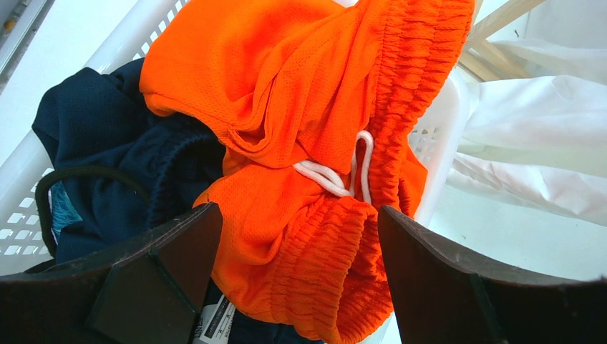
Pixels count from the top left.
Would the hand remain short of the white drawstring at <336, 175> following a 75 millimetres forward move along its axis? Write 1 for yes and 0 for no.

0

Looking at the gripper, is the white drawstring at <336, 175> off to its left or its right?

right

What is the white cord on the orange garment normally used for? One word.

Tightening

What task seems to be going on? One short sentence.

A gripper is handling clothes in a laundry basket.

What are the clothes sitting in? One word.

Basket

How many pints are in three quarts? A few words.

Six pints

